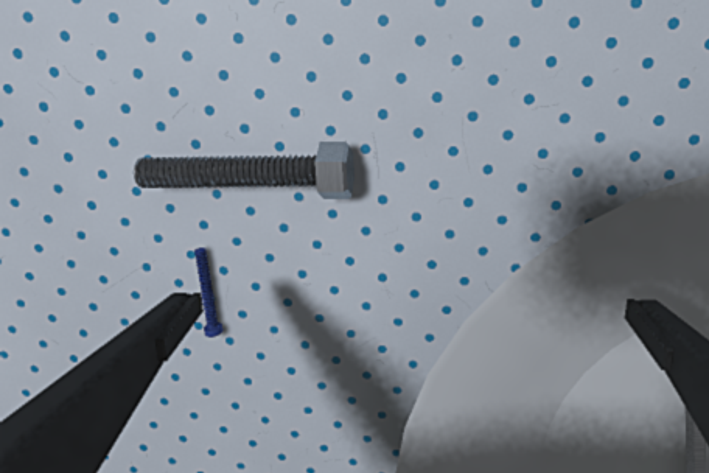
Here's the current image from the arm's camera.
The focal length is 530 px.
Query: lateral/vertical alignment correction for the hex key
Tell me briefly.
Result: Shift 9.5cm right and 6.9cm down.
Query: lateral/vertical alignment correction for the bolt at (254, 171)
Tell me briefly.
Result: Shift 4.7cm left and 2.7cm up.
Query: lateral/vertical alignment correction for pixel (62, 184)
Tell me briefly.
Result: Shift 11.7cm left and 1.8cm up.
Query: lateral/vertical alignment correction for pixel (22, 7)
Tell me briefly.
Result: Shift 12.0cm left and 7.4cm up.
